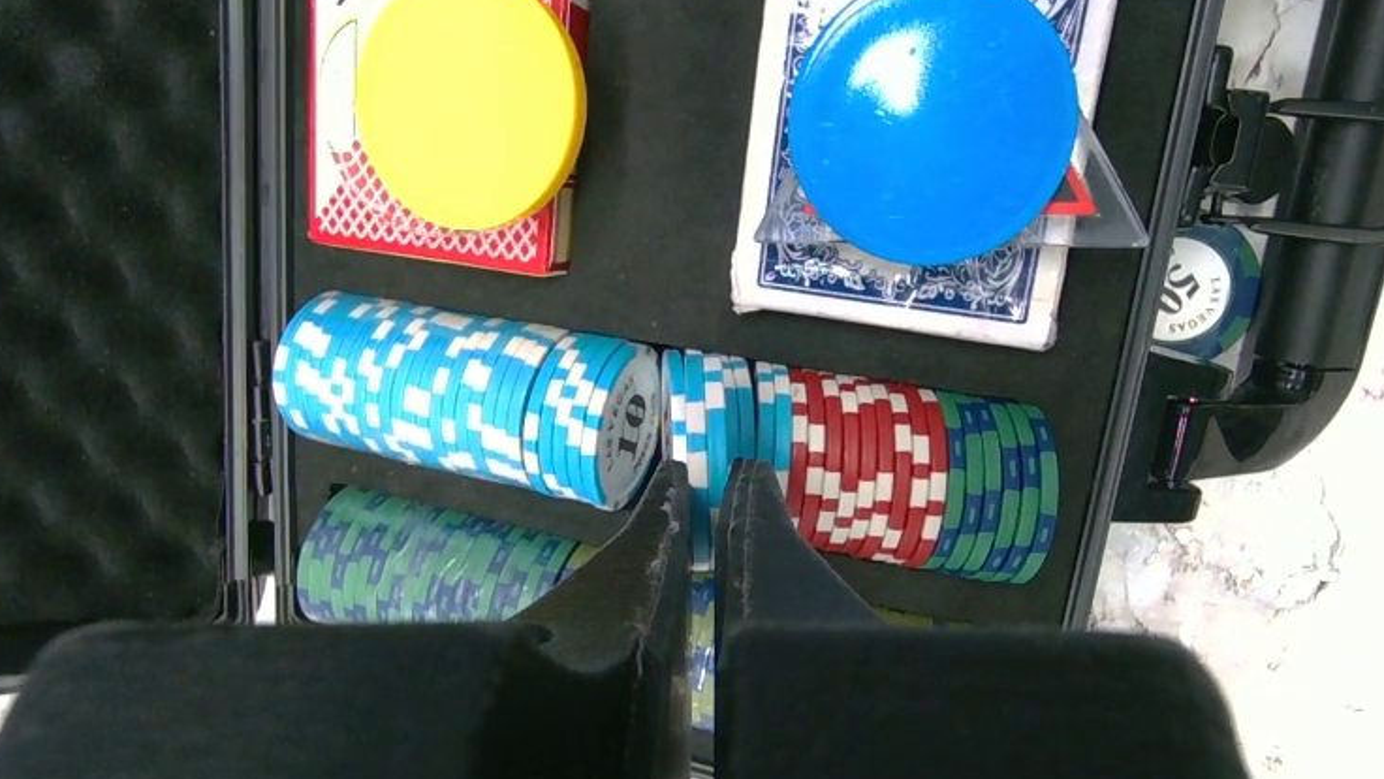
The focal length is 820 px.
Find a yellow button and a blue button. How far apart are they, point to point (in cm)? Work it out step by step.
Yellow button: pixel (469, 72), depth: about 15.8 cm
Blue button: pixel (933, 113), depth: about 14.1 cm
Difference across the image: about 8.8 cm
Depth difference = 15.8 - 14.1 = 1.7 cm
Straight-line distance = sqrt(difference across the image^2 + depth difference^2) = sqrt(8.8^2 + 1.7^2) = 9.0 cm
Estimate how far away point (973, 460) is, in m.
0.161
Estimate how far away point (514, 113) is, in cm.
15.8
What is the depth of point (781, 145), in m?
0.164
